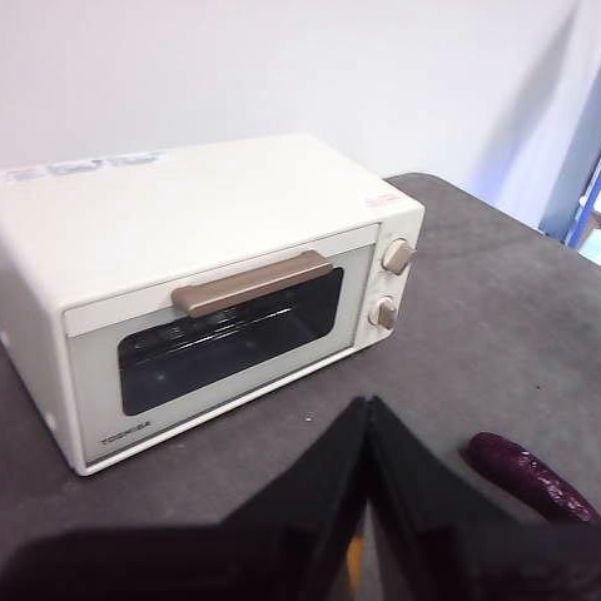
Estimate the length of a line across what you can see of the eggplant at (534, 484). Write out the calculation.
Actual size ≈ 4.1 cm
Endpoints: (523, 501), (547, 466)
Size in pixels = √((547 - 523)² + (501 - 466)²) = 42 px
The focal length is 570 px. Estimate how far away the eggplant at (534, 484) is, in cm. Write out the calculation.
Depth = focal length × actual size / size in pixels = 570 × 4.1 / 42 = 55.6 cm
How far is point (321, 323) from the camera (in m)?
0.583
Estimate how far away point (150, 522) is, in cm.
47.5
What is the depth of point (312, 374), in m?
0.650
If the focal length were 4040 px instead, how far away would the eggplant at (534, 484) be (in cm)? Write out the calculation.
Depth = focal length × actual size / size in pixels = 4040 × 4.1 / 42 = 394.4 cm
